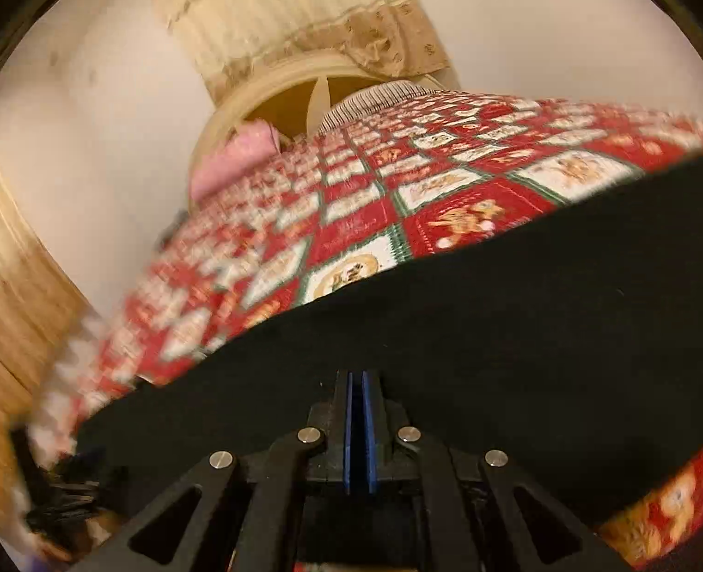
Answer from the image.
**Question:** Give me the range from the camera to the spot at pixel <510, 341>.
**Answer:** 4.0 inches.

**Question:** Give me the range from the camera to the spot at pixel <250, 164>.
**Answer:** 52.5 inches.

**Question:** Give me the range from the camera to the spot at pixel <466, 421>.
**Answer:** 3.5 inches.

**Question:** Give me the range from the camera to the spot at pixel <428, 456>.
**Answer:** 2.5 inches.

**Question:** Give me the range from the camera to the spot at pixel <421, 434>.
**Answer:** 2.9 inches.

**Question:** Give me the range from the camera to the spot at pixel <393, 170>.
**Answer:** 16.6 inches.

